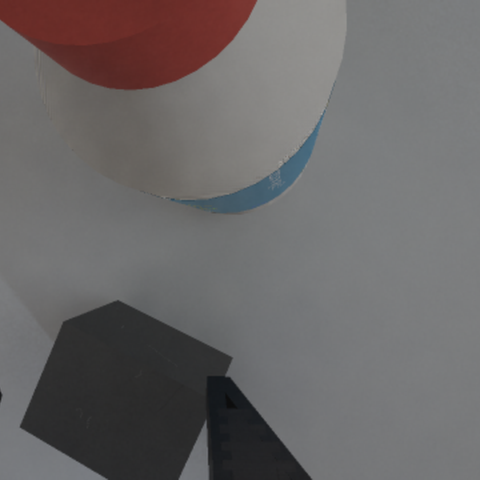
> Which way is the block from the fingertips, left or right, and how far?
Right: 3 mm.
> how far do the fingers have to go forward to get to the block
About 8 mm.
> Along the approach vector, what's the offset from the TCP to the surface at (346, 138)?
About 70 mm.
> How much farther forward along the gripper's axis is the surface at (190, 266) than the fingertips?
About 55 mm.
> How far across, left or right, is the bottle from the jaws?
Right: 18 mm.
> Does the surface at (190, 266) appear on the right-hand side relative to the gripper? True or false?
True.
